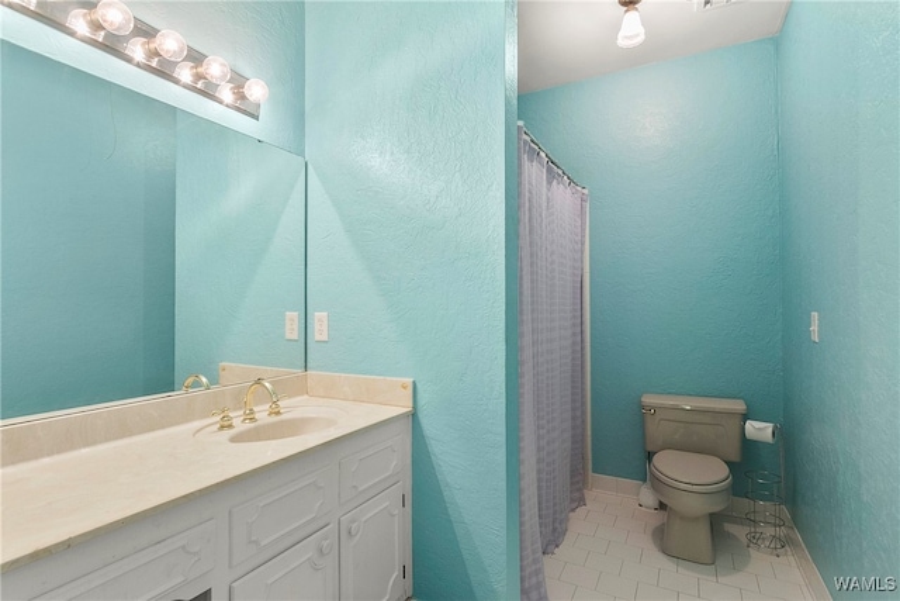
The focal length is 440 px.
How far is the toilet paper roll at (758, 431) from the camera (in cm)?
218.2
